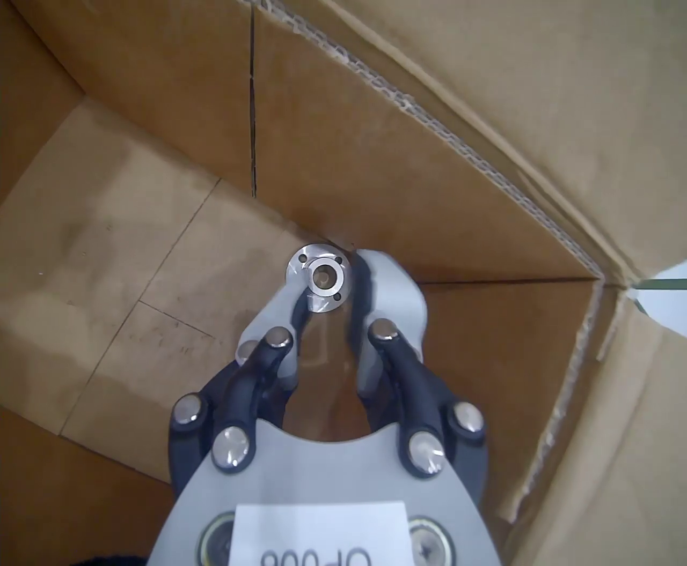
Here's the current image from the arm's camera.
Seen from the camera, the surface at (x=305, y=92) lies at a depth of 8.4 cm.
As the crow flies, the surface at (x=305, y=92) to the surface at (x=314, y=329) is 17.8 cm.
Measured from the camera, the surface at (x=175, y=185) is 19.1 cm away.
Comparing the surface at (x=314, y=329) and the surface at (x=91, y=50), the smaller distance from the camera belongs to the surface at (x=91, y=50).
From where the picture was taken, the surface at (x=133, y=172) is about 18.3 cm away.
